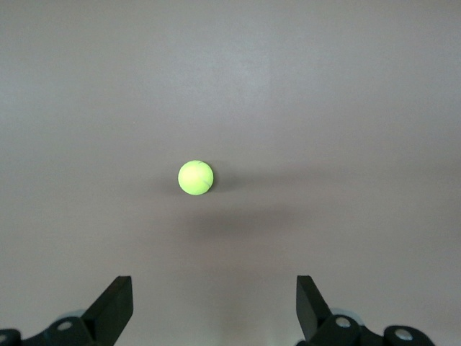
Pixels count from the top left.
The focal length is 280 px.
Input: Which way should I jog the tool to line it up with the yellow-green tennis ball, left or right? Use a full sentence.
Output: To grasp the yellow-green tennis ball, the jaws have to slide left.
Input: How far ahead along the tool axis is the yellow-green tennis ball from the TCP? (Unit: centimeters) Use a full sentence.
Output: The approach depth from the fingertips to the yellow-green tennis ball is about 34.5 centimetres.
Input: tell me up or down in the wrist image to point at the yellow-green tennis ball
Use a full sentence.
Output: Going by the hand-eye camera, the hand must shift toward the yellow-green tennis ball up.
